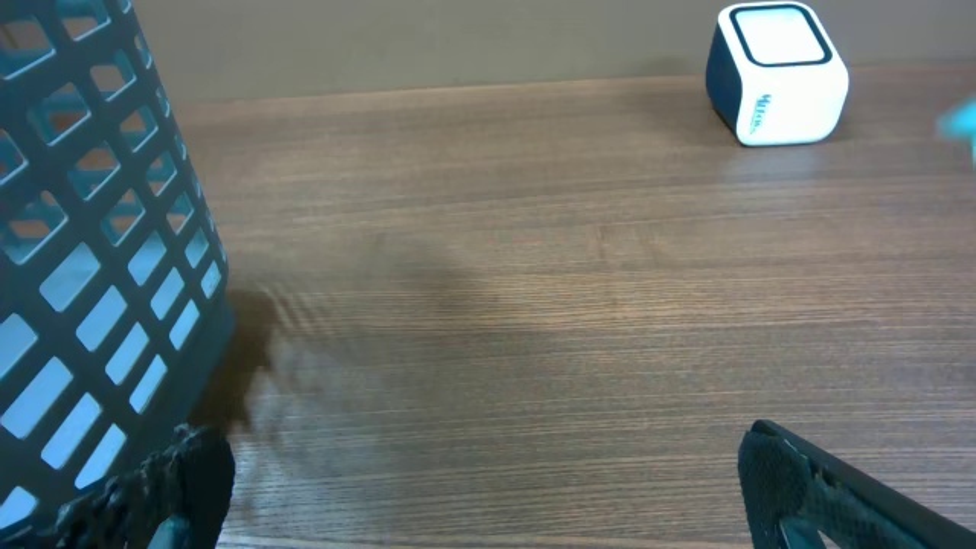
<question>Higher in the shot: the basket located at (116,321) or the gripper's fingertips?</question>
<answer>the basket located at (116,321)</answer>
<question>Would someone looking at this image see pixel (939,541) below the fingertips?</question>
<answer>yes</answer>
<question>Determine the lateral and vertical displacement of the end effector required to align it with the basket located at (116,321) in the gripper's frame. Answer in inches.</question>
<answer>6.1 inches to the left, then 1.4 inches down</answer>
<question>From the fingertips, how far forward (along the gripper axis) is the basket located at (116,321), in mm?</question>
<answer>roughly 105 millimetres</answer>
